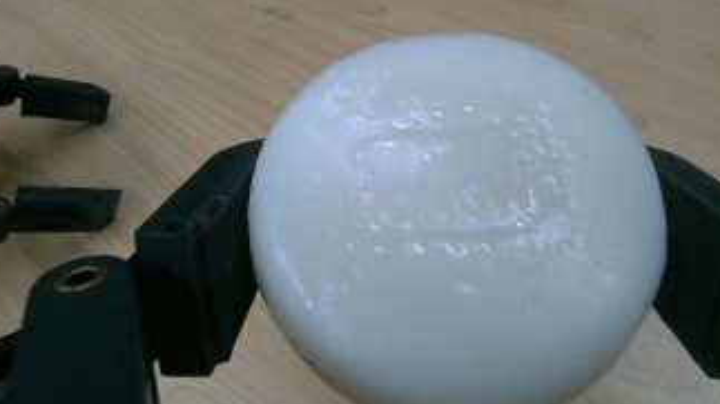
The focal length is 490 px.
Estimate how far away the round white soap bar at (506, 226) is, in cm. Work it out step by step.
True size ~ 6.2 cm
Opposite edges: (250, 226), (663, 226)
Size in the image = 663 - 250 = 413 px
Distance from the camera = focal length * true size / size in the image = 490 * 6.2 / 413 = 7.4 cm
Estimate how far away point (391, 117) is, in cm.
7.6
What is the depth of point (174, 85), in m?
0.29
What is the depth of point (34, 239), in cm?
24.1
